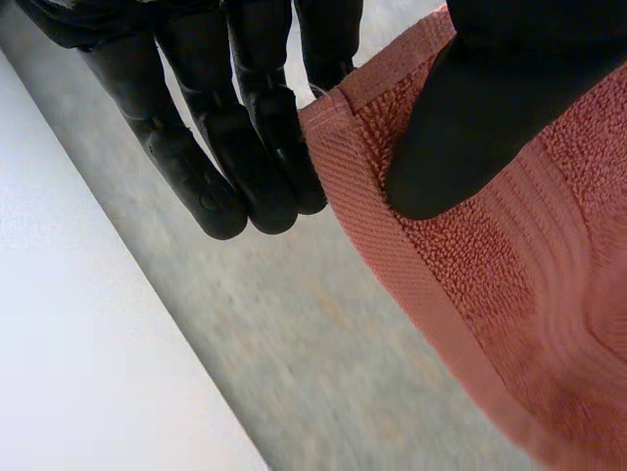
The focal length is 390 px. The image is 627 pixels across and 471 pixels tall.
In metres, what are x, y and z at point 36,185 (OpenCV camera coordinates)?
(-0.482, -0.092, 0.661)

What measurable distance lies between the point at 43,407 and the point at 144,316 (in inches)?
8.00

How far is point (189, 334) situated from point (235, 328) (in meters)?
0.087

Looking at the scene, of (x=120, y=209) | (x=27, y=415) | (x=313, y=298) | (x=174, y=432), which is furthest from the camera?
(x=120, y=209)

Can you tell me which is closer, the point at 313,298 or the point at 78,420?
the point at 78,420

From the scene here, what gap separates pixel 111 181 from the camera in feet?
2.495

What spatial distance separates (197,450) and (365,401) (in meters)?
0.237

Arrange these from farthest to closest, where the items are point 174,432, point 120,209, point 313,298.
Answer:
1. point 120,209
2. point 313,298
3. point 174,432

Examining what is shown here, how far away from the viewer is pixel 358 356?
0.555 metres

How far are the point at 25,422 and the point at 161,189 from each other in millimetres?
427

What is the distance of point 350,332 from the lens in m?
0.566

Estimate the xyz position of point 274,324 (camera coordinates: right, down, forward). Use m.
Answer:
(-0.062, 0.134, 0.604)

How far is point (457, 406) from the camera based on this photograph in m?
0.505

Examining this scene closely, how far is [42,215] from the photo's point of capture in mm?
621

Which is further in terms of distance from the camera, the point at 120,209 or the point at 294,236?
the point at 120,209

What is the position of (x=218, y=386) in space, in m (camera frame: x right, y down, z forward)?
(-0.152, 0.234, 0.610)

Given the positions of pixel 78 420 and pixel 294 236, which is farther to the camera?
pixel 294 236

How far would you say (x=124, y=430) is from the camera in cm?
46.6

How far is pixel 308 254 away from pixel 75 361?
345mm

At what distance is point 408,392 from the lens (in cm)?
52.5

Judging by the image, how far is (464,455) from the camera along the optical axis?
0.489 metres

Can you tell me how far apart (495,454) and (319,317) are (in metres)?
0.287

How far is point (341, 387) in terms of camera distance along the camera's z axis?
1.815 ft
